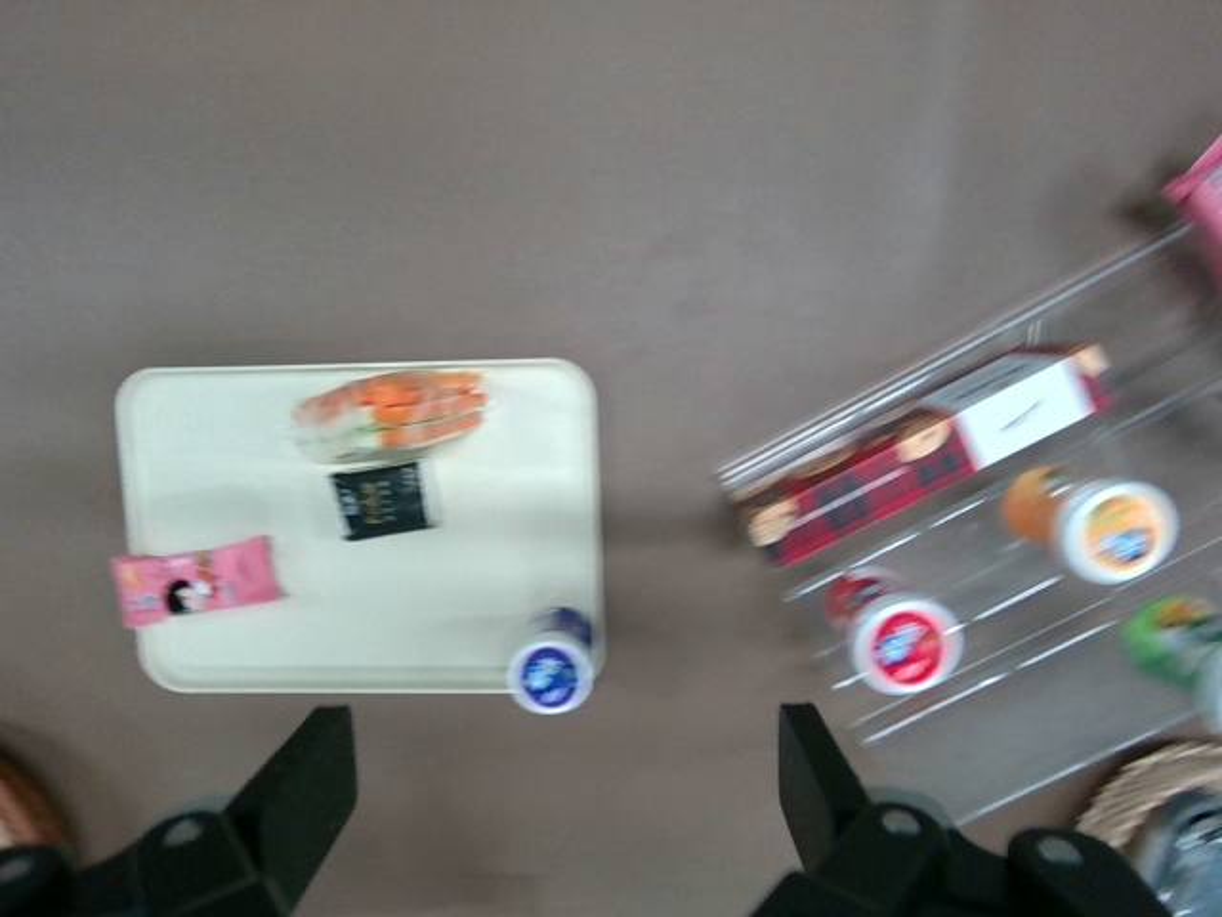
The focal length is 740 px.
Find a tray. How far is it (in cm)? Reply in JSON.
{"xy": [526, 499], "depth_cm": 58.3}
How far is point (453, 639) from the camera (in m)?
0.600
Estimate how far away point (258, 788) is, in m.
0.110
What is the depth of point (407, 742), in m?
0.610
